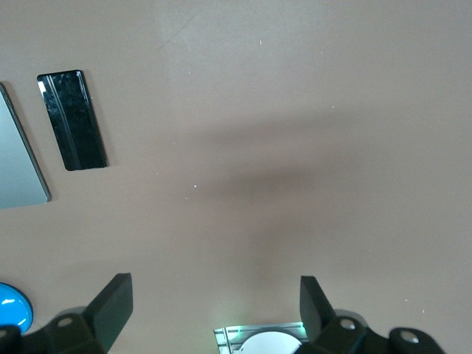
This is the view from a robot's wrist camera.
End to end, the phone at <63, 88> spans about 157 mm.
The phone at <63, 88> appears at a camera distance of 441 mm.
